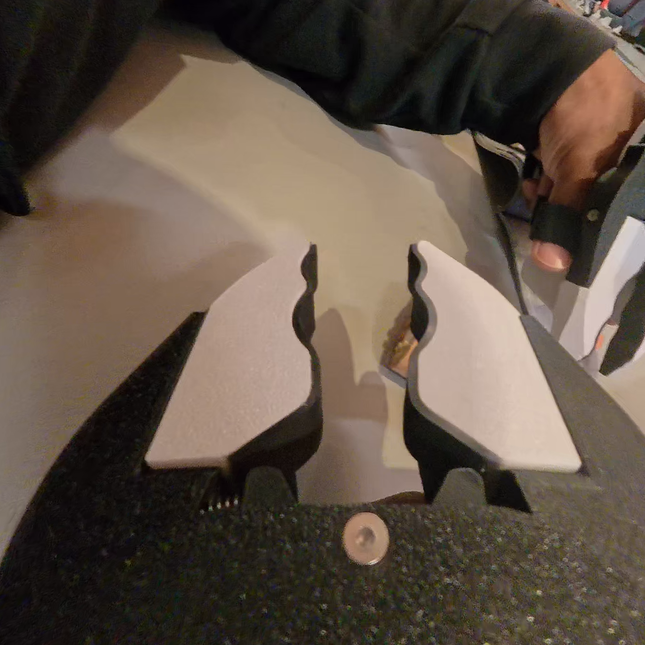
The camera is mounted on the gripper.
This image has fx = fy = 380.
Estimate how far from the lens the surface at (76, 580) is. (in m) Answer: The surface at (76, 580) sits about 0.057 m away.
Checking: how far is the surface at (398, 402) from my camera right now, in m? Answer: I'd estimate 0.191 m.
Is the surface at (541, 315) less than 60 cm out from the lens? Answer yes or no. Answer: Yes.
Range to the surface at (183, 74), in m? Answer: Close to 0.262 m.
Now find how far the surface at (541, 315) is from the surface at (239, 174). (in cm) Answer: Around 22.2 cm, point to point.
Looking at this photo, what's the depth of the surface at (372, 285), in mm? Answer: The depth is 221 mm.
